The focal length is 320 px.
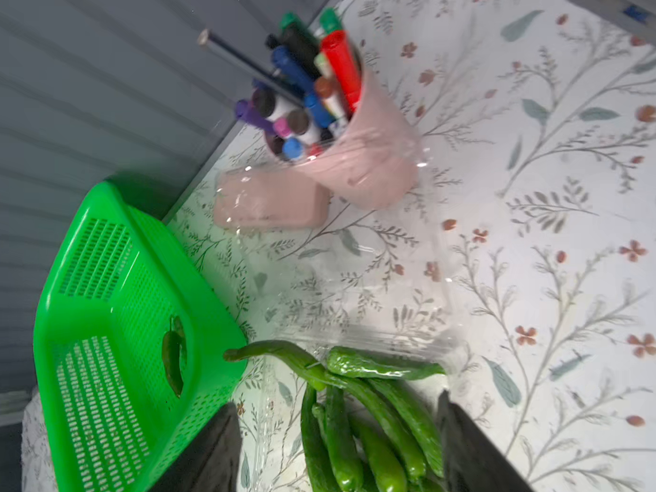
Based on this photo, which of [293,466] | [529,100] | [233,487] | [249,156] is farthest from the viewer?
[249,156]

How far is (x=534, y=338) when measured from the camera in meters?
0.222

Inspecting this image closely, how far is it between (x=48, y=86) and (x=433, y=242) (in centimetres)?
46.3

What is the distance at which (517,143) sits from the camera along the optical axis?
25.0 centimetres

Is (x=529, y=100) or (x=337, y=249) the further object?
(x=337, y=249)

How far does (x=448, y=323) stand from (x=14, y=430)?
95.0 cm

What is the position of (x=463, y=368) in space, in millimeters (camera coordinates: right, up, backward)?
(108, -90, -248)

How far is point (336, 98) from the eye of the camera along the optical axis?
199mm

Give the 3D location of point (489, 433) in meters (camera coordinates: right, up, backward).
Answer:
(0.119, -0.129, -0.231)

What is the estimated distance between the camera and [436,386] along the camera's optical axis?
259mm

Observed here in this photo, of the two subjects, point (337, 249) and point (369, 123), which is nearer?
point (369, 123)

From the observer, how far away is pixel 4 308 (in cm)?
58.9

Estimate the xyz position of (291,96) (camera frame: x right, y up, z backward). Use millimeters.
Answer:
(-24, 95, -216)

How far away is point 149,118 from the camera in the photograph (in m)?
0.458

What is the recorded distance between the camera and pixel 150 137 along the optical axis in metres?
0.480

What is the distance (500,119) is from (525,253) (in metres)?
0.108

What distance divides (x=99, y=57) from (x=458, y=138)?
1.358 ft

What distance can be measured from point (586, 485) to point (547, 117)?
23.9 centimetres

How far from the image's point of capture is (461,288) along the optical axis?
0.844 ft

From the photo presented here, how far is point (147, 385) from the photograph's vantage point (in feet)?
1.570

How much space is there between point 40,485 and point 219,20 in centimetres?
81.5

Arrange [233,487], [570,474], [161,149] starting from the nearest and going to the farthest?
[233,487] → [570,474] → [161,149]

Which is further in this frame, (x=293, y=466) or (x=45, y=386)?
(x=45, y=386)
